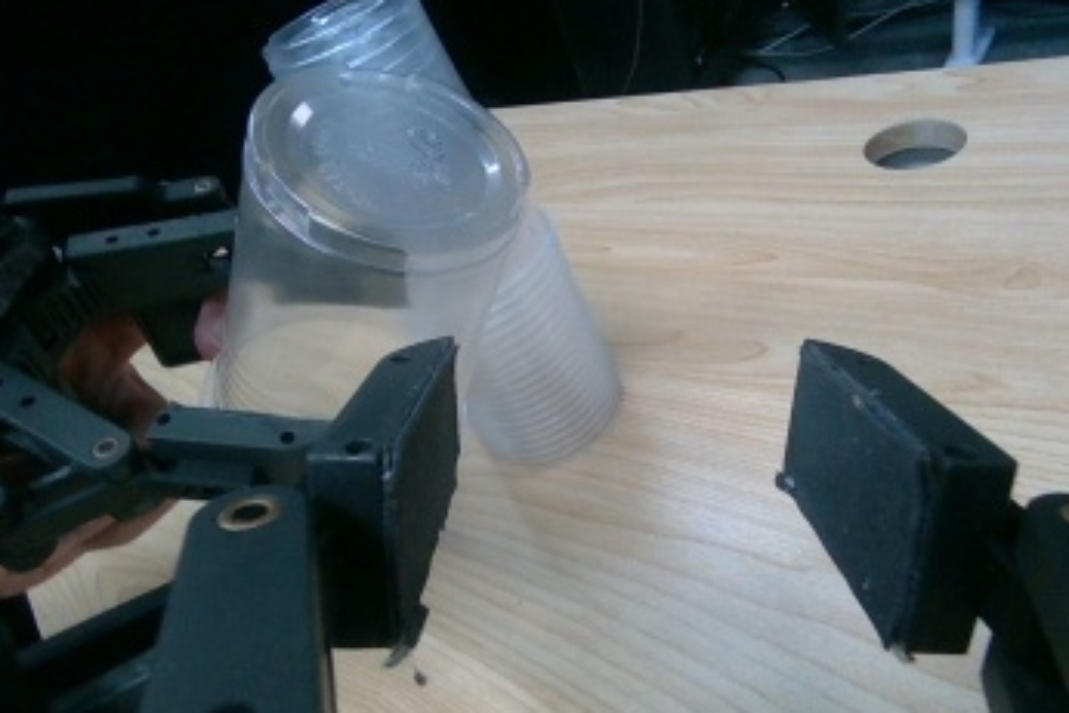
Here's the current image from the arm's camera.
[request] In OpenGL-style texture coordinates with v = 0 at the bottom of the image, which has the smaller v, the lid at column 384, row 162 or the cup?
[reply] The lid.
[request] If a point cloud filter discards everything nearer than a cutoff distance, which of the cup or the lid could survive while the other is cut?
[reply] The cup.
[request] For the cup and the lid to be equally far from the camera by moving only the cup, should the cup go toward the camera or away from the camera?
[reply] Toward the camera.
